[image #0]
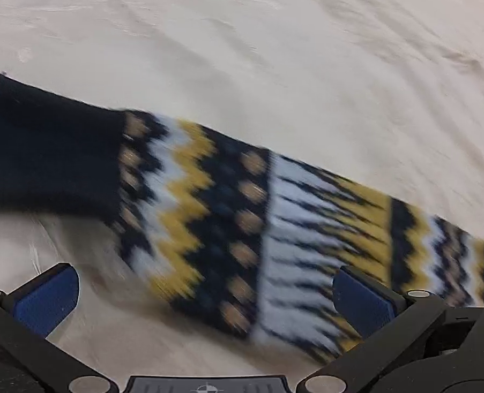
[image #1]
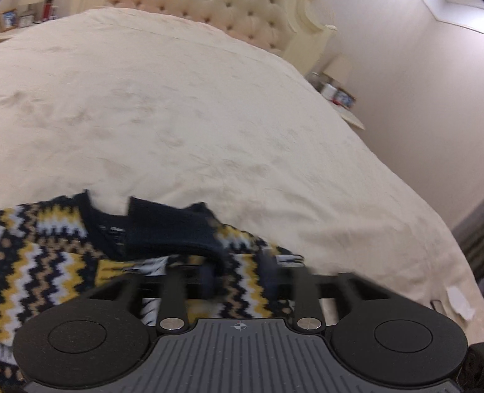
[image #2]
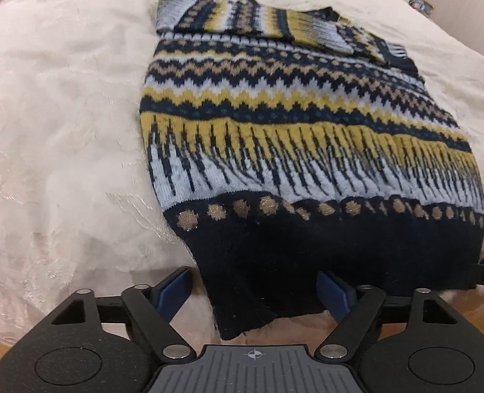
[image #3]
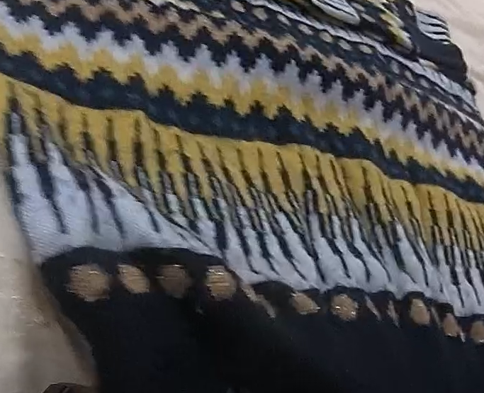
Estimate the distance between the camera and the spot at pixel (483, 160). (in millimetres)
The camera sees the spot at pixel (483, 160) at a depth of 359 mm.
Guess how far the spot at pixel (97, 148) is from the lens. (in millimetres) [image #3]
The spot at pixel (97, 148) is at a depth of 191 mm.
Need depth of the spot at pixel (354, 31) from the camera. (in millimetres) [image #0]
The estimated depth of the spot at pixel (354, 31) from the camera is 371 mm.
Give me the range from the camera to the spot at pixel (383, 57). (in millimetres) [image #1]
From the lens, the spot at pixel (383, 57) is about 1353 mm away.
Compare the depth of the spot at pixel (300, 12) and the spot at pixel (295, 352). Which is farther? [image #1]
Looking at the spot at pixel (300, 12) and the spot at pixel (295, 352), the one further back is the spot at pixel (300, 12).
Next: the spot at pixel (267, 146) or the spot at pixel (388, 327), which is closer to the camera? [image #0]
Looking at the spot at pixel (267, 146) and the spot at pixel (388, 327), the camera sits closer to the spot at pixel (388, 327).
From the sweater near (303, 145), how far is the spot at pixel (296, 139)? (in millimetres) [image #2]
As the crow flies, the sweater near (303, 145) to the spot at pixel (296, 139) is 8 mm.
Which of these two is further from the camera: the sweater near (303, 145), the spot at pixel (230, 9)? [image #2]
Of the sweater near (303, 145) and the spot at pixel (230, 9), the more distant from the viewpoint is the spot at pixel (230, 9).
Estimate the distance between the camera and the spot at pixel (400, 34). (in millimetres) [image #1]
Measured from the camera, the spot at pixel (400, 34) is 1196 mm away.
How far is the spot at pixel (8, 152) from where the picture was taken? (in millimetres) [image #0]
The picture puts the spot at pixel (8, 152) at a depth of 150 mm.
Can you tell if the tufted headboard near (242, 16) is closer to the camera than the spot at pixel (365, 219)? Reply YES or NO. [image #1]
NO
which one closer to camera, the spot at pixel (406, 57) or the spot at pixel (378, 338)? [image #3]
Comparing the spot at pixel (406, 57) and the spot at pixel (378, 338), the smaller distance from the camera belongs to the spot at pixel (378, 338).
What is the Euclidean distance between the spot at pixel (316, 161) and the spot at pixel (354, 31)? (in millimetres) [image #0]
The estimated distance from the spot at pixel (354, 31) to the spot at pixel (316, 161) is 200 mm.
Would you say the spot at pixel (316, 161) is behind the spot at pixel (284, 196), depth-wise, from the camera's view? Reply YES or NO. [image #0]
YES
